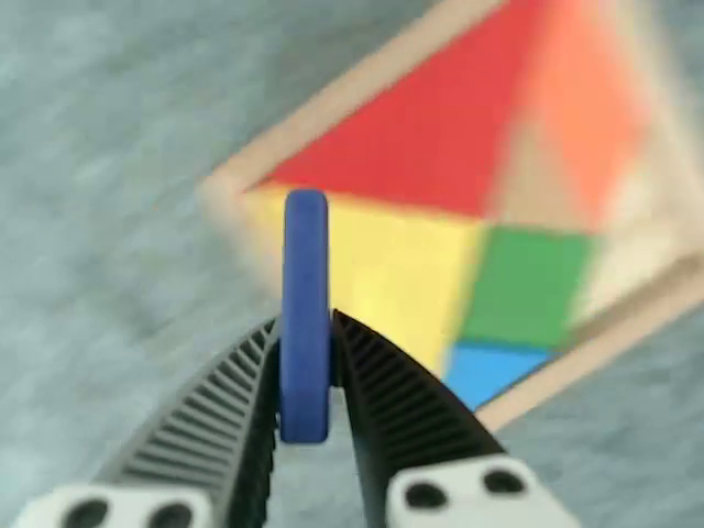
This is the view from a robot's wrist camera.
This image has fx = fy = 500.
Of the surface at (359, 356) and the surface at (637, 141), the one with the larger depth is the surface at (637, 141).
The camera sees the surface at (556, 469) at a depth of 169 millimetres.
Measured in 3D, the distance from the surface at (637, 141) to the surface at (683, 374) is 74 millimetres.
Between the surface at (55, 85) and the surface at (556, 469), the distance is 195 millimetres.
The surface at (359, 356) and the surface at (699, 207) are 111 millimetres apart.
